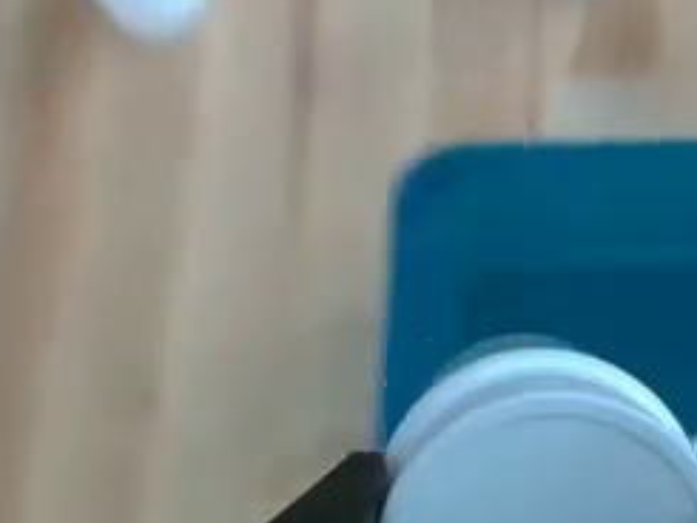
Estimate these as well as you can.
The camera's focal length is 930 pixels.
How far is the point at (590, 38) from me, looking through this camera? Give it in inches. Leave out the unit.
13.6

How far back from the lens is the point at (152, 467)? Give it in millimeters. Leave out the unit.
323

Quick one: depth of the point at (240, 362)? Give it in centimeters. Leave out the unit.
33.0

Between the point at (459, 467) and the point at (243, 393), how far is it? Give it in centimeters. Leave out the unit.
24.4

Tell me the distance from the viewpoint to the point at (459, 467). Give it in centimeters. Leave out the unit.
8.7

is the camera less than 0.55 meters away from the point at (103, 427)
Yes.

